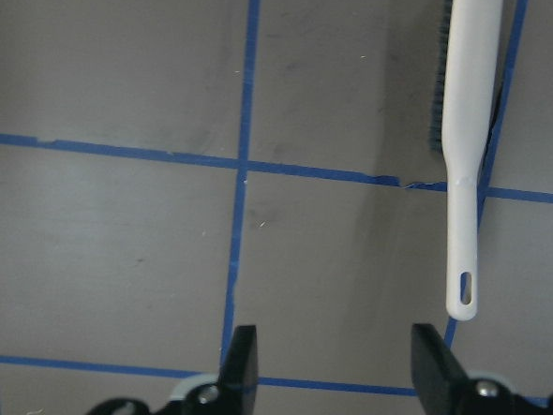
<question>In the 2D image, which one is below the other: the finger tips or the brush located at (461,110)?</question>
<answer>The finger tips.</answer>
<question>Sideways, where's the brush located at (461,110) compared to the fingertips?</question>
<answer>Right: 12 cm.</answer>
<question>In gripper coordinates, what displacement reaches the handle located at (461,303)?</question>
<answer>Right: 12 cm, down: 6 cm, forward: 21 cm.</answer>
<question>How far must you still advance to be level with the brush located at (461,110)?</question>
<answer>Approximately 21 cm.</answer>
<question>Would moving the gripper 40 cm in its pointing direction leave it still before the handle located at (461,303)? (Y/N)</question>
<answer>N.</answer>
